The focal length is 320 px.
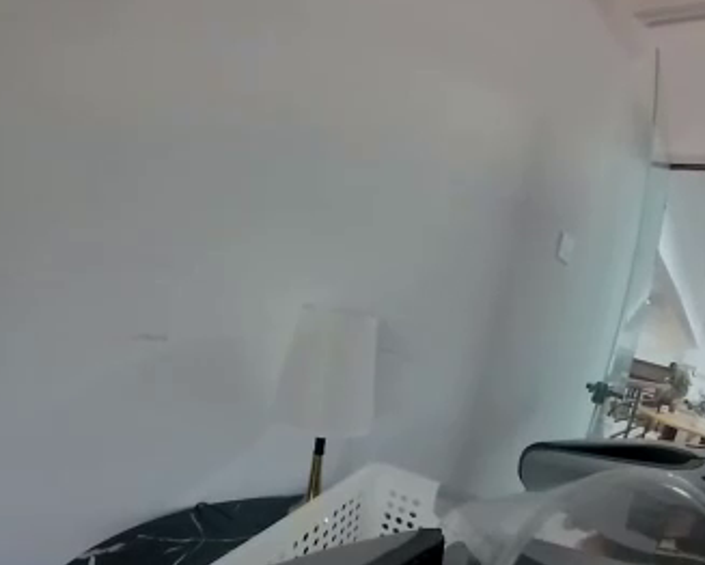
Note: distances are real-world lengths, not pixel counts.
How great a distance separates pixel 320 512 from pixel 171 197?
0.463m

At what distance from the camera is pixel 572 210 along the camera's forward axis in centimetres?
95.8

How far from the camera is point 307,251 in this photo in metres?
0.583

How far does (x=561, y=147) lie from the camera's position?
2.964 ft

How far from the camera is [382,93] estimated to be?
620mm

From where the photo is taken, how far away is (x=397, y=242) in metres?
0.663

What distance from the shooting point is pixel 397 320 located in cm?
67.5

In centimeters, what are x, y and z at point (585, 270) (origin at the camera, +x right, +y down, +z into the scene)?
(86.4, -8.8, 104.6)

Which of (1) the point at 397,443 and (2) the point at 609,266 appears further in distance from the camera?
(2) the point at 609,266

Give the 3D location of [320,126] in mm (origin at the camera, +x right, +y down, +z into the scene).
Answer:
(-63, -268, 575)

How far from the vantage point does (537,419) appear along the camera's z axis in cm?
97.6

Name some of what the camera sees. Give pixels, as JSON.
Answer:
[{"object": "clear plastic cup", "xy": [604, 522]}]

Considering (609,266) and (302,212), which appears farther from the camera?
(609,266)

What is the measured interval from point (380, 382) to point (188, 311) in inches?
15.11

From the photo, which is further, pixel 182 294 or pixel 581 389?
pixel 581 389

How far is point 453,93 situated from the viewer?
2.278 feet

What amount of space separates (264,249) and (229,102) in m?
0.235

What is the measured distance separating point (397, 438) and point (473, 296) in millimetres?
395
